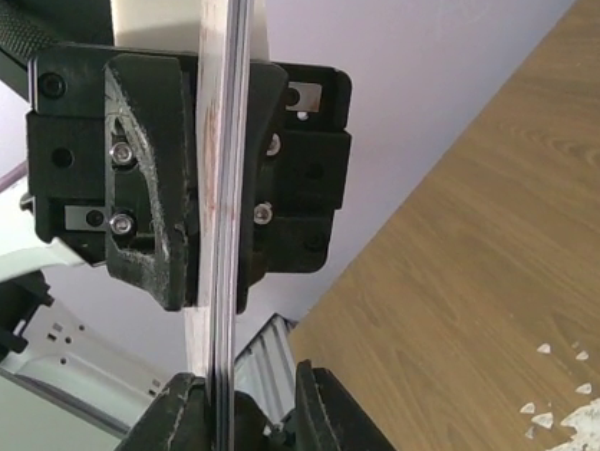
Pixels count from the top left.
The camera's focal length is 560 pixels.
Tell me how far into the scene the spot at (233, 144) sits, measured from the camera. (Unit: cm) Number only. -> 9.0
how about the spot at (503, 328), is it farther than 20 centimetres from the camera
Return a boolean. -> True
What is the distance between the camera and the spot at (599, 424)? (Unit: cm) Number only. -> 41.4
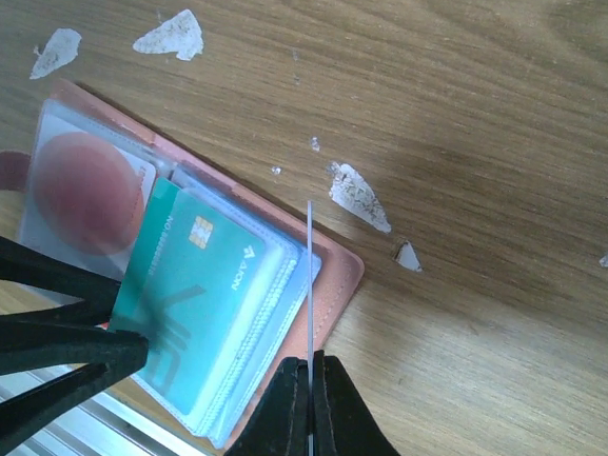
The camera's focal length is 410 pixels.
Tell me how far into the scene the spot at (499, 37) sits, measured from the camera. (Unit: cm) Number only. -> 12.0
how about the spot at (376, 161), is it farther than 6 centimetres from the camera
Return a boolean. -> True
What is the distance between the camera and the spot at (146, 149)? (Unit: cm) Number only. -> 17.3
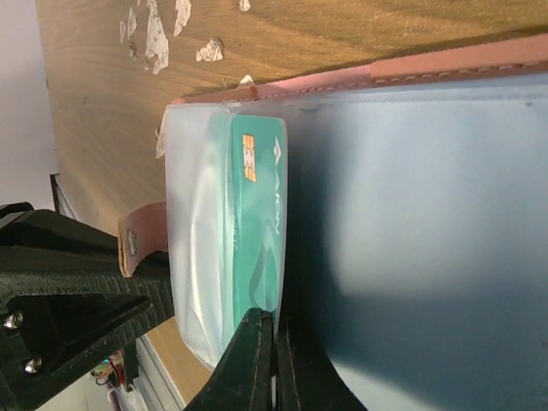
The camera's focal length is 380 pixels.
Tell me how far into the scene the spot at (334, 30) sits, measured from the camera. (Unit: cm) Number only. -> 8.1
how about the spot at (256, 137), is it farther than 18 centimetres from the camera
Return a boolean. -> False
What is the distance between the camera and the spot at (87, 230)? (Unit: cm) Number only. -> 16.9
